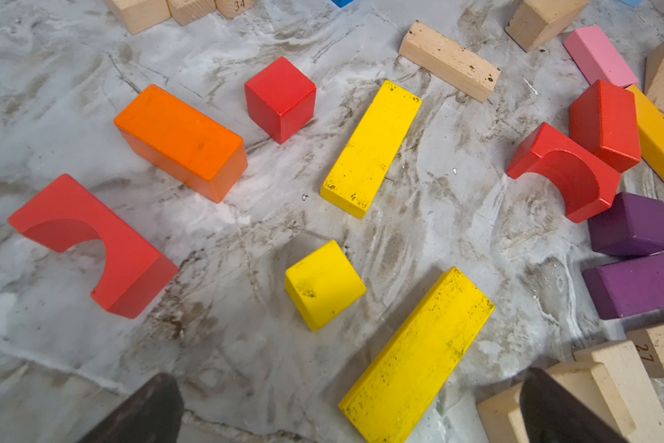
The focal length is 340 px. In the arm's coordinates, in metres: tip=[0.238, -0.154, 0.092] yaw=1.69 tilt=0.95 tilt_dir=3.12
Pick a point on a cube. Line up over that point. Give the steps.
Cube: pixel (281, 91)
Where the gripper would land: (321, 382)
Offset right in the image ≈ -0.030 m
Offset up in the image ≈ 0.134 m
Image right, in the arm's axes = (cos(yaw), sin(yaw)) = (cos(1.69), sin(1.69)) = (-0.119, 0.993)
Image up, in the arm's axes = (-sin(yaw), cos(yaw)) = (-0.993, -0.119)
Move = offset right × image right + offset up × image up = -0.030 × (-0.119, 0.993) + 0.134 × (-0.993, -0.119) = (-0.129, -0.046) m
Goal = tip + move = (0.238, -0.154) + (-0.129, -0.046) = (0.109, -0.200) m
Length of the move = √((-0.129)² + (-0.046)²) = 0.137 m
Lined up already (within 0.02 m)? 0.137 ≥ 0.02, so no
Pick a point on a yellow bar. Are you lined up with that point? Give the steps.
Yellow bar: pixel (388, 399)
Where the gripper would land: (321, 382)
Offset right in the image ≈ 0.028 m
Offset up in the image ≈ -0.006 m
Image right, in the arm's axes = (cos(yaw), sin(yaw)) = (cos(1.69), sin(1.69)) = (-0.119, 0.993)
Image up, in the arm's axes = (-sin(yaw), cos(yaw)) = (-0.993, -0.119)
Move = offset right × image right + offset up × image up = 0.028 × (-0.119, 0.993) + (-0.006) × (-0.993, -0.119) = (0.003, 0.029) m
Goal = tip + move = (0.238, -0.154) + (0.003, 0.029) = (0.241, -0.125) m
Length of the move = √(0.003² + 0.029²) = 0.029 m
Lined up (within 0.02 m)? 0.029 ≥ 0.02, so no
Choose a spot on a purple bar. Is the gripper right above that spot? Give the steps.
Purple bar: pixel (637, 285)
Where the gripper would land: (321, 382)
Offset right in the image ≈ 0.183 m
Offset up in the image ≈ 0.046 m
Image right, in the arm's axes = (cos(yaw), sin(yaw)) = (cos(1.69), sin(1.69)) = (-0.119, 0.993)
Image up, in the arm's axes = (-sin(yaw), cos(yaw)) = (-0.993, -0.119)
Move = offset right × image right + offset up × image up = 0.183 × (-0.119, 0.993) + 0.046 × (-0.993, -0.119) = (-0.067, 0.176) m
Goal = tip + move = (0.238, -0.154) + (-0.067, 0.176) = (0.171, 0.022) m
Length of the move = √((-0.067)² + 0.176²) = 0.188 m
Lined up (within 0.02 m)? 0.188 ≥ 0.02, so no
